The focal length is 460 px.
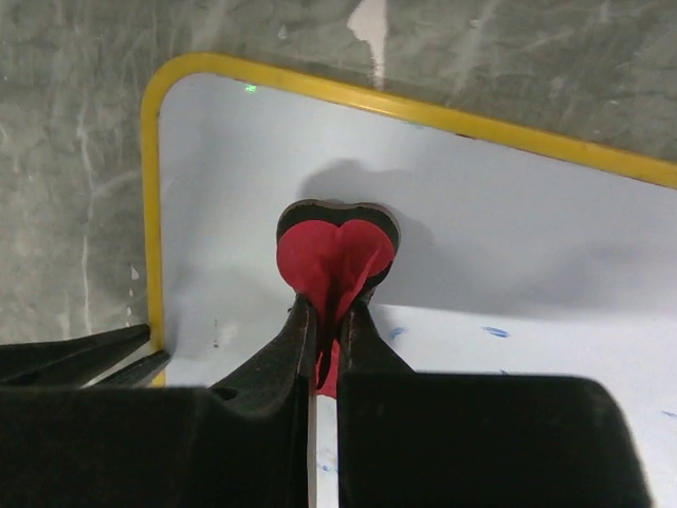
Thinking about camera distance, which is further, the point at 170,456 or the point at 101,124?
the point at 101,124

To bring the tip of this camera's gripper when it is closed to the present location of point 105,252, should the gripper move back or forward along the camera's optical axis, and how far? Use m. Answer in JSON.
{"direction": "forward", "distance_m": 0.042}

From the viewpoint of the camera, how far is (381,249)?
0.14 metres

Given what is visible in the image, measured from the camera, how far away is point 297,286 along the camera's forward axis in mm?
140

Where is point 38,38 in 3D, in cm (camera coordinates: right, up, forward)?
(-10.0, 7.2, 15.5)

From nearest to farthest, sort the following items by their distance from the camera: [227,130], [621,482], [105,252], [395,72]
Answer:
[621,482] < [395,72] < [227,130] < [105,252]

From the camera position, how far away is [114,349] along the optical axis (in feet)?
0.58

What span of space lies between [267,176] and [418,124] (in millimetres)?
52

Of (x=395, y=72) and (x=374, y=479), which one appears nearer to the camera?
(x=374, y=479)

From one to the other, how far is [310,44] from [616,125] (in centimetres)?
8.7

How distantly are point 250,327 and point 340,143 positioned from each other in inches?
3.31

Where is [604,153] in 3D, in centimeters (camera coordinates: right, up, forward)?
(7.2, 2.7, 12.0)

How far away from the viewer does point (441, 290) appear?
152mm

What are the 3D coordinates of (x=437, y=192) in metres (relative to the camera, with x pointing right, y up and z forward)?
(0.030, 0.019, 0.138)

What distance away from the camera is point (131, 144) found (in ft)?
0.54

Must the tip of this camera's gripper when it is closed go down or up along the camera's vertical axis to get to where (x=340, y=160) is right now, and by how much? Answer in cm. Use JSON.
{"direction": "up", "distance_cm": 4.7}

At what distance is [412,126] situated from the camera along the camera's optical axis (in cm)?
13.1

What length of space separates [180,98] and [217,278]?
2.59 inches

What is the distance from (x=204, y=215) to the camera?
166 millimetres

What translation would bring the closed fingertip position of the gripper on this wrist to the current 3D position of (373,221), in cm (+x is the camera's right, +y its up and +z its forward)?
(1.0, 2.8, -0.9)

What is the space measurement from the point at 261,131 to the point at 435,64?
57 mm

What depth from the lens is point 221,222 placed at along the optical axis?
0.17 metres

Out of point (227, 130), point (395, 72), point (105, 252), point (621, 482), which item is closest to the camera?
point (621, 482)

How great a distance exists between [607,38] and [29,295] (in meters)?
0.25

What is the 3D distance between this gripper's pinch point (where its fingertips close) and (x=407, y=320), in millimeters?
27

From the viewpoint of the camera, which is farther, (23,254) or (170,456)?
(23,254)

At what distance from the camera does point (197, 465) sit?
3.3 cm
